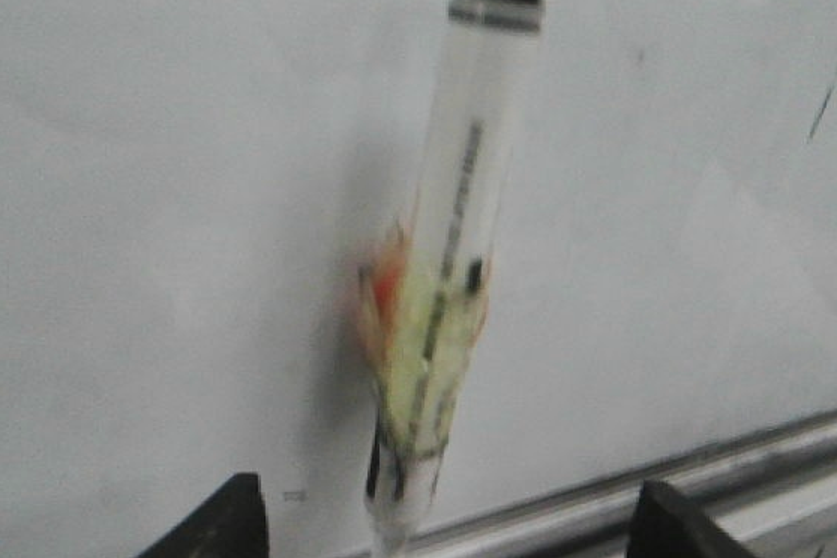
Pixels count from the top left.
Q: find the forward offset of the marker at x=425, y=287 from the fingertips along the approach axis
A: Roughly 2.8 centimeters.
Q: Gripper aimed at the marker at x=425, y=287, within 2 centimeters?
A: no
